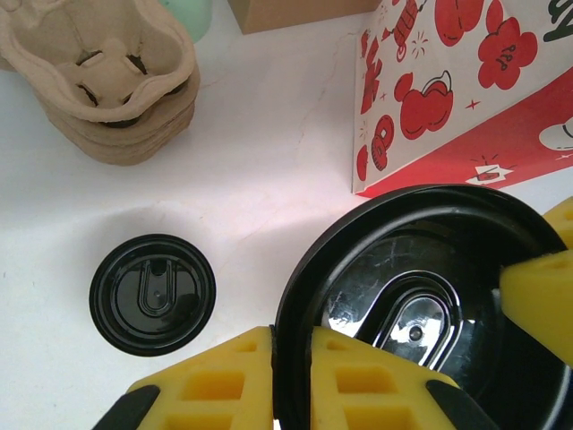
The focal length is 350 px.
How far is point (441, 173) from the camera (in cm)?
29.9
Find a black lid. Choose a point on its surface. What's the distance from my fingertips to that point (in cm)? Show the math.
Where the fingertips would meet: at (292, 345), depth ~ 9.4 cm
Black lid: at (152, 293), depth ~ 27.6 cm
Ahead = object depth - fingertip depth = 27.6 - 9.4 = 18.2 cm
Right of the fingertips ~ -10.7 cm
Down from the fingertips ~ 2.7 cm
Distance = sqrt(ahead**2 + right**2 + down**2) = sqrt(18.2**2 + (-10.7)**2 + 2.7**2) = 21.3 cm
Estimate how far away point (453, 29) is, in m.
0.245
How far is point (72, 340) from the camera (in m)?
0.288
